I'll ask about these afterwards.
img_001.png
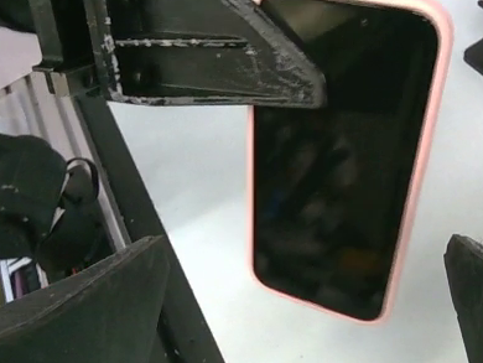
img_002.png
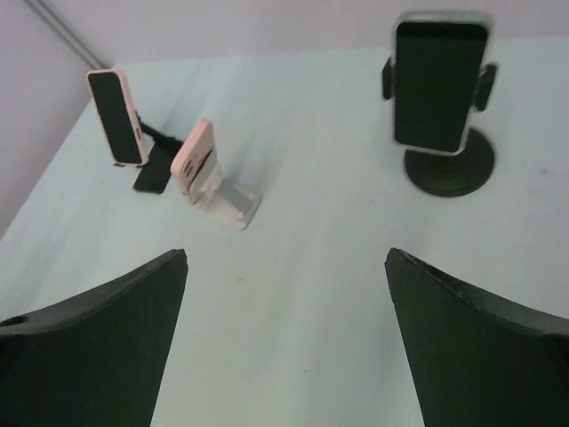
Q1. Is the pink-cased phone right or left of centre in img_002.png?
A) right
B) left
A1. B)

